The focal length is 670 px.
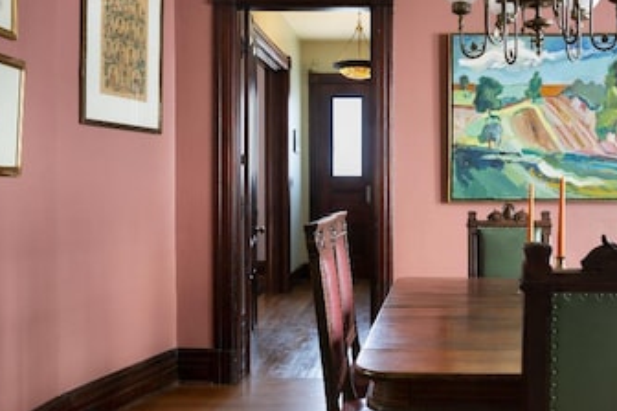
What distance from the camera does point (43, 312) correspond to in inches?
125

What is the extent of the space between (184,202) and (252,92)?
0.81 metres

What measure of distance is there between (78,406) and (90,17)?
1880 millimetres

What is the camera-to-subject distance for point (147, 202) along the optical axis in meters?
3.93

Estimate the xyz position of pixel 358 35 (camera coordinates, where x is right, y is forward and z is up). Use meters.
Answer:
(0.59, 7.54, 1.92)

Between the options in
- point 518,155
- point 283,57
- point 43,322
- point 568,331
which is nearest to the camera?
point 568,331

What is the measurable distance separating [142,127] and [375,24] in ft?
4.71

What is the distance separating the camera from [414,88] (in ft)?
12.7

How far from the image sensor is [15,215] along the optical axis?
2.97m

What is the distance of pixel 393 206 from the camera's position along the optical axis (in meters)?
3.93

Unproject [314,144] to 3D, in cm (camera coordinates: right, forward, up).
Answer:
(10, 836, 76)

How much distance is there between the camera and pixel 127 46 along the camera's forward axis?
3.74 metres

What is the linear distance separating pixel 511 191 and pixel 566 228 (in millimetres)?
396

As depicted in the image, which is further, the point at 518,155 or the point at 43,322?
the point at 518,155

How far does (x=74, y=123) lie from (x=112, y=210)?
0.50 m

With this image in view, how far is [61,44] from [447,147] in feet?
6.73

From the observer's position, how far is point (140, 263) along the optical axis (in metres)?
3.87

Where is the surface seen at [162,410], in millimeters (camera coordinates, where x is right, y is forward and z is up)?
(-733, 3615, -1057)

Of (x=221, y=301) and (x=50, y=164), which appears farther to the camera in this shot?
(x=221, y=301)

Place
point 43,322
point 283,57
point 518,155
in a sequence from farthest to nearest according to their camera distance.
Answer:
point 283,57 > point 518,155 > point 43,322

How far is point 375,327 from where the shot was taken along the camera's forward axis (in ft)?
6.18

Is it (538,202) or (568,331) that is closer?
(568,331)

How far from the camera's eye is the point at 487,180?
3805 mm
